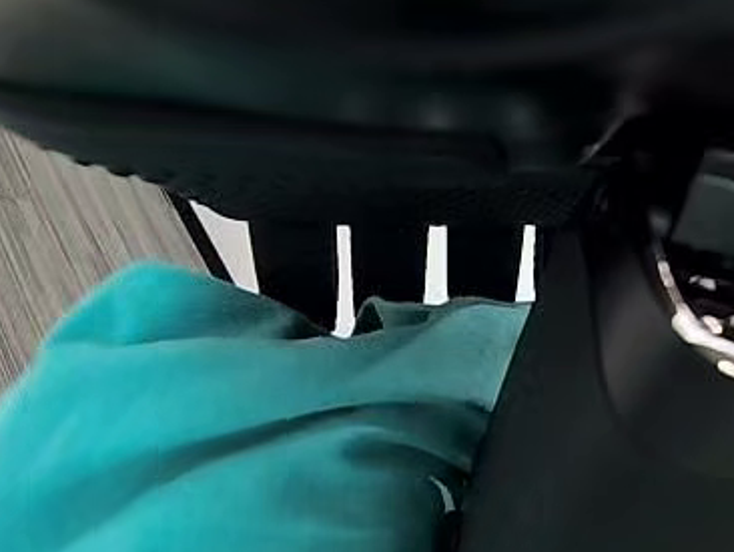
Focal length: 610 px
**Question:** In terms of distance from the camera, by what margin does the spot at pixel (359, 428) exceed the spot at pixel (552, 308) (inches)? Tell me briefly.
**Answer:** About 0.9 inches.

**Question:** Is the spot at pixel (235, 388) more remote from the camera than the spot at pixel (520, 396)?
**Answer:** Yes.

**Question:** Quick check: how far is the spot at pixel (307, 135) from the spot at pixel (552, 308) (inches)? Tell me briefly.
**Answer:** Approximately 1.3 inches.

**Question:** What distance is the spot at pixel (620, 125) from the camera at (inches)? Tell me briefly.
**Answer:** Roughly 2.4 inches.

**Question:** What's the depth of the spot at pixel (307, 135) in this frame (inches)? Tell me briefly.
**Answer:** That's 2.6 inches.

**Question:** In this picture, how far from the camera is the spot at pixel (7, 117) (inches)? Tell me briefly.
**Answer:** The depth is 2.7 inches.

